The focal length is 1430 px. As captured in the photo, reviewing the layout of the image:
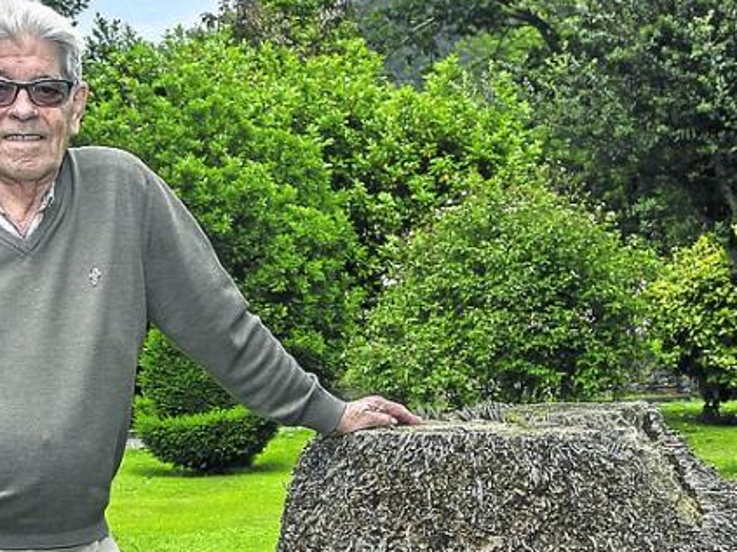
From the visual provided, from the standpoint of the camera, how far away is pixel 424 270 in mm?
12942

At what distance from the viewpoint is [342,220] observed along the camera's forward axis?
20058 mm

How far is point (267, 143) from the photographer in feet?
62.6

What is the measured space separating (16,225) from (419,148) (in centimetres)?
1975

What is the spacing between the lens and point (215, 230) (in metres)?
17.5

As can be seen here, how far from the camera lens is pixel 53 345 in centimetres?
280

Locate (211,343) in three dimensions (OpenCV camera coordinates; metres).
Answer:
(-0.34, 0.15, 3.08)

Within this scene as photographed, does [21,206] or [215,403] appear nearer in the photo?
[21,206]

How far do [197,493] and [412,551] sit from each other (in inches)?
402

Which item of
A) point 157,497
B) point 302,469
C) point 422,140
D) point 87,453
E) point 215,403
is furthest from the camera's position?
point 422,140

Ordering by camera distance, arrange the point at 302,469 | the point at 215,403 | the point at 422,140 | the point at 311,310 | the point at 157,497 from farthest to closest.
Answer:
the point at 422,140, the point at 311,310, the point at 215,403, the point at 157,497, the point at 302,469

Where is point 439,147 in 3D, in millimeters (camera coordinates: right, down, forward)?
(1103, -1992, 22859)

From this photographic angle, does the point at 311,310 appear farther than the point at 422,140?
No

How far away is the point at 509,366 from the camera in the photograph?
1233 centimetres

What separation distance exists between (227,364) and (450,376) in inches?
367

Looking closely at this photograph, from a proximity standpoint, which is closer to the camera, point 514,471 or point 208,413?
point 514,471

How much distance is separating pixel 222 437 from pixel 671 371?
9.20m

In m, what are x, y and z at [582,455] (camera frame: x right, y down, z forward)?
(0.48, 0.40, 3.20)

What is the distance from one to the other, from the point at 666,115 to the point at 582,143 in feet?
3.23

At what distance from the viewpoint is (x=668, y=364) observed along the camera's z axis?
765 inches

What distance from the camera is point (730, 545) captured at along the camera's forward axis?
11.1 feet

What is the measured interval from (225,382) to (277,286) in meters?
14.7

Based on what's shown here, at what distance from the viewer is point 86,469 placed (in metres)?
2.79
